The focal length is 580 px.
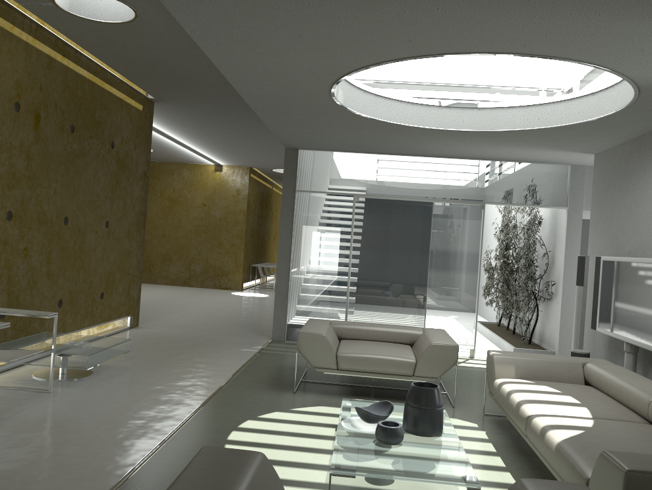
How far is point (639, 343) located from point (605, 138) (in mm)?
2216

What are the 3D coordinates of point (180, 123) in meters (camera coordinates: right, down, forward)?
(-2.53, -2.10, 10.13)

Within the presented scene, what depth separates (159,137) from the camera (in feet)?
38.6

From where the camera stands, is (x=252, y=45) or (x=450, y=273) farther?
(x=450, y=273)

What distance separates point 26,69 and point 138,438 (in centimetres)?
363

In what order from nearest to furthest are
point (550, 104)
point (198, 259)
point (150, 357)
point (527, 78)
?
point (527, 78), point (550, 104), point (150, 357), point (198, 259)

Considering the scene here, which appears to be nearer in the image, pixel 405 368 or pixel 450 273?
pixel 405 368

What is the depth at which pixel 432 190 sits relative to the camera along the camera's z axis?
805cm

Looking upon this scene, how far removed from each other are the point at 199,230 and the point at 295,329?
8.11 metres

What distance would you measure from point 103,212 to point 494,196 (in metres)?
5.12

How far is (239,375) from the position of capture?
5.97 metres

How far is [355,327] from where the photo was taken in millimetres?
6109

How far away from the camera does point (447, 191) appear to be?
8.03 meters

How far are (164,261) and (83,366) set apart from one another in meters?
10.8

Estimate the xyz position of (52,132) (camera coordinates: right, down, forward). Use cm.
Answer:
(-279, -115, 595)

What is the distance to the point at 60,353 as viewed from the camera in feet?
16.6

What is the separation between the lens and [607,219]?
6.56 m

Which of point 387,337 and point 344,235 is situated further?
point 344,235

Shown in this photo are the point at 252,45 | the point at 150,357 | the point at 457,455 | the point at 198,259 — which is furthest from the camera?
the point at 198,259

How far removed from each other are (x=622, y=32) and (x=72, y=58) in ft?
17.5

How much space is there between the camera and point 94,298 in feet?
23.4

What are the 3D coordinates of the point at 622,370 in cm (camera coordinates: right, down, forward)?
(228, 96, 450)

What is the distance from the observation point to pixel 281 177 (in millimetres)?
17521
